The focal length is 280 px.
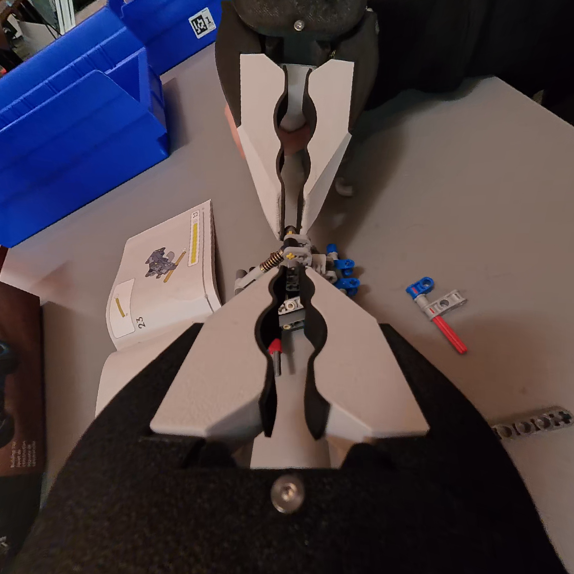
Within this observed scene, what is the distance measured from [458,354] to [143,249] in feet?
0.932

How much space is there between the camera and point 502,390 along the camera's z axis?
0.138 m

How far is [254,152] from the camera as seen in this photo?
0.158 metres

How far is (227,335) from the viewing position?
0.091 meters

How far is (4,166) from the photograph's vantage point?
12.29 inches

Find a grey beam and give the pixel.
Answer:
(532, 426)

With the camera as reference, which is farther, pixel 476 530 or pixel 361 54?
pixel 361 54

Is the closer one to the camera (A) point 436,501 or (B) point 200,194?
(A) point 436,501

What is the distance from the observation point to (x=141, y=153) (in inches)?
13.72

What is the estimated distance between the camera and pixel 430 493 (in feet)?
0.158

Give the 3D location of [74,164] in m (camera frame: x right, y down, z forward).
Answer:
(-0.244, -0.138, 0.335)

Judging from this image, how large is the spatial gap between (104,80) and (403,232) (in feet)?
1.015

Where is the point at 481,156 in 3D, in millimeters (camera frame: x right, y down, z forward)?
(142, -94, 208)

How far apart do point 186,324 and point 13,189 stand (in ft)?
0.972

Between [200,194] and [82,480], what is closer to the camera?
[82,480]

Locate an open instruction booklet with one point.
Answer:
(166, 273)

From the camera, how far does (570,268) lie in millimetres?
154

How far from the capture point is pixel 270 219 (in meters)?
0.162

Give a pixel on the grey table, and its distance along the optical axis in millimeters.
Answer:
(463, 183), 203 millimeters

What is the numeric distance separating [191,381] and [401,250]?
16.7 cm
